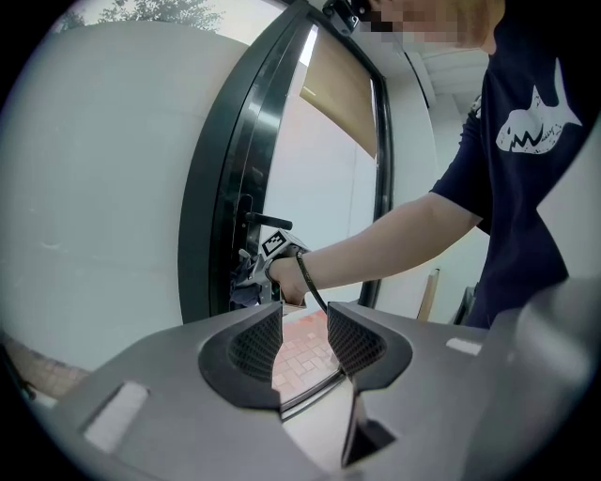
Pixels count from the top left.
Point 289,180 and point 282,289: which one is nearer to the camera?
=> point 282,289
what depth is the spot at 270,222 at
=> around 12.6 in
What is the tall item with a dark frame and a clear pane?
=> A glass door
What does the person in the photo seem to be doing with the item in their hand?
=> Wiping or handling a glass door
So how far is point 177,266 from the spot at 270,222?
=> around 8.9 in
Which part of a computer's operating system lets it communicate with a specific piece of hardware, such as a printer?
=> A device driver lets the operating system communicate with a specific piece of hardware.
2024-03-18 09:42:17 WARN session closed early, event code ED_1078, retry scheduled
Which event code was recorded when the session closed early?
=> The event code recorded was ED_1078.
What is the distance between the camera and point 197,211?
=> around 9.4 in
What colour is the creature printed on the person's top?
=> White
